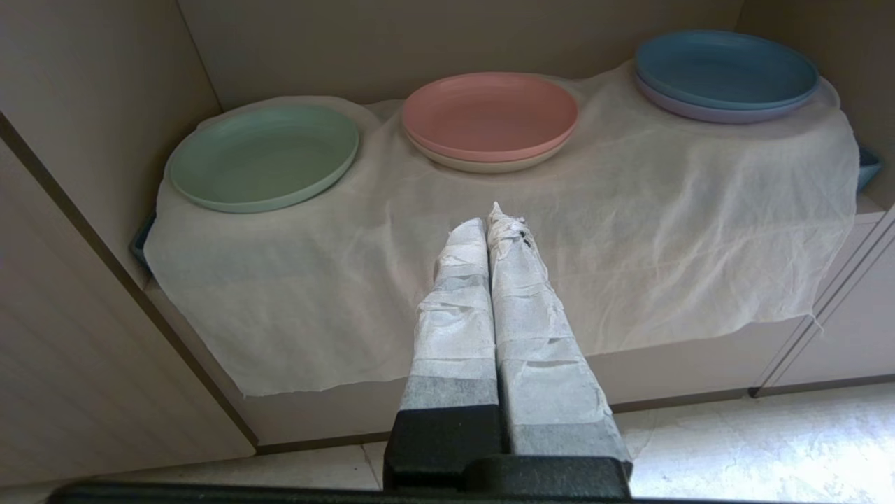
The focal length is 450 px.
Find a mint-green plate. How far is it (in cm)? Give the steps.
Position in the image: (265, 155)
Opposite edges: (165, 168), (357, 149)
Size in pixels = √((357 − 165)² + (168 − 149)²) = 193 px
True size ≈ 19.9 cm
Distance from the camera = focal length × true size ÷ size in pixels = 450 × 19.9 ÷ 193 = 46.4 cm
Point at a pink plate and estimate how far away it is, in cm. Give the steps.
Position in the image: (489, 115)
Opposite edges: (403, 117), (577, 117)
Size in pixels = 577 − 403 = 174 px
True size ≈ 18.4 cm
Distance from the camera = focal length × true size ÷ size in pixels = 450 × 18.4 ÷ 174 = 47.6 cm
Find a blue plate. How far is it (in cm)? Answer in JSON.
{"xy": [727, 67], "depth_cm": 54.4}
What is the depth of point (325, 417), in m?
0.64
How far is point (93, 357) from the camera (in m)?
0.48
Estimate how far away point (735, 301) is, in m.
0.51
